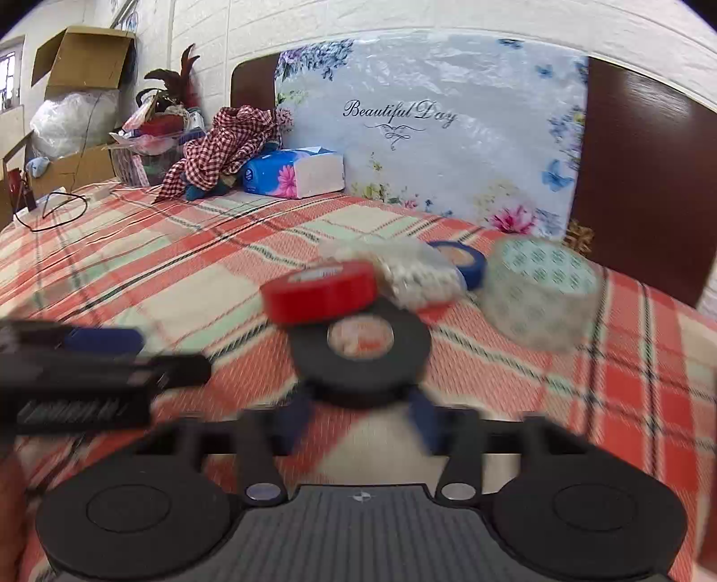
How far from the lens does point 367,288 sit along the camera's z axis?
0.643ft

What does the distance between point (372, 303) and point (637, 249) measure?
0.329m

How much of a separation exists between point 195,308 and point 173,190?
0.368 meters

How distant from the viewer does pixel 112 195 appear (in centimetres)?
55.8

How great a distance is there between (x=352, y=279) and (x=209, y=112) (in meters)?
0.745

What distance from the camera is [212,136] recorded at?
0.423 meters

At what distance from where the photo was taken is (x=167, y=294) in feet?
0.778

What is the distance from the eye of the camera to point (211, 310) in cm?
22.0

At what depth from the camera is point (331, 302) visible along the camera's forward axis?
7.16 inches

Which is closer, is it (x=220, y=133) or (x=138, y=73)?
(x=220, y=133)

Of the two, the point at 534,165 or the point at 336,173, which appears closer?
the point at 534,165

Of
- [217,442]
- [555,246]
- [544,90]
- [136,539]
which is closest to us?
[136,539]

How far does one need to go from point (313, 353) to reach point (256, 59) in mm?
624

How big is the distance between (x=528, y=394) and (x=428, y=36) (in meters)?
0.426

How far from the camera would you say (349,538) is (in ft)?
0.148

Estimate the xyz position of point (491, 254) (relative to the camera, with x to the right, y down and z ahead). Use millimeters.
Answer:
(91, -42, 221)

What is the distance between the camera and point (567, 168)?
0.982 feet

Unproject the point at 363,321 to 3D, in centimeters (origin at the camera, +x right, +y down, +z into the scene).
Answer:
(0.0, 0.4, 18.8)

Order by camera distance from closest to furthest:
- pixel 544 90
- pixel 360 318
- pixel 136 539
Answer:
1. pixel 136 539
2. pixel 360 318
3. pixel 544 90

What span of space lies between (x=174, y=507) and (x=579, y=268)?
26.9 centimetres

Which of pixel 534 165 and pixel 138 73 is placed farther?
pixel 138 73

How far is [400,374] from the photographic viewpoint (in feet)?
0.513

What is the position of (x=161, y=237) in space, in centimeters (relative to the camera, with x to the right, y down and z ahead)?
(-23.7, -8.9, 33.1)
